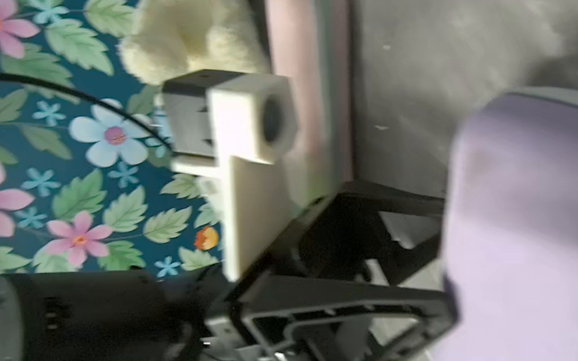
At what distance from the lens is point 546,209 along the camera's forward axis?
0.093 meters

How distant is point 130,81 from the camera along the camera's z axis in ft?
2.088

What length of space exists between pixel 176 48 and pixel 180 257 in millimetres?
373

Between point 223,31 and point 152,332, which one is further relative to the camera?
point 223,31

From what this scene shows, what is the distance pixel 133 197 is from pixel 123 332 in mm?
486

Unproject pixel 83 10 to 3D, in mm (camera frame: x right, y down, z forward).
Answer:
(-238, -194, 604)

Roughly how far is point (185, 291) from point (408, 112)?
0.165 meters

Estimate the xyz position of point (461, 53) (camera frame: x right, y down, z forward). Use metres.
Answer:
(0.085, -0.060, 0.183)

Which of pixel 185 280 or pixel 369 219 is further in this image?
pixel 185 280

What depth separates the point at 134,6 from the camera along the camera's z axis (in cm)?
61.5

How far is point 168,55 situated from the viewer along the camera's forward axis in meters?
0.445

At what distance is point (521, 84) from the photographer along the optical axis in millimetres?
150

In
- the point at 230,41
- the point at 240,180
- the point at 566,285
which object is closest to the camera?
the point at 566,285

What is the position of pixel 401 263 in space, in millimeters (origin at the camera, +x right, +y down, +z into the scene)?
(66, 45, 218)

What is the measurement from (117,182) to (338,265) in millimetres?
520

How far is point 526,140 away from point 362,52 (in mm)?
198

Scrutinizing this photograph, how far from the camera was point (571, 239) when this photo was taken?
0.088 metres

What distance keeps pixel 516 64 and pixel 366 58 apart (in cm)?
13.6

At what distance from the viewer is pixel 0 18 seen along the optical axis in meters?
0.584

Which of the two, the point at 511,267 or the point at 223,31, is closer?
the point at 511,267

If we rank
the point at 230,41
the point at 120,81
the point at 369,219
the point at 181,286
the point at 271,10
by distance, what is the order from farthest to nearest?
the point at 120,81 > the point at 230,41 > the point at 271,10 > the point at 181,286 > the point at 369,219

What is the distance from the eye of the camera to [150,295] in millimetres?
235

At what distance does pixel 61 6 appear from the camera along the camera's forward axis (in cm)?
59.7
